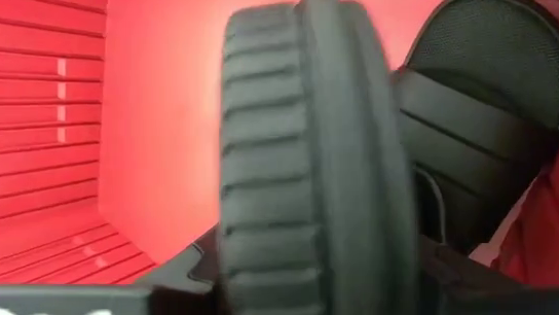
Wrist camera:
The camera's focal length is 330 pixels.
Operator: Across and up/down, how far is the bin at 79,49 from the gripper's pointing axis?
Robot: Left by 26.0 cm, up by 3.6 cm
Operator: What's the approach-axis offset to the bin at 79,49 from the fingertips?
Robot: About 35.5 cm
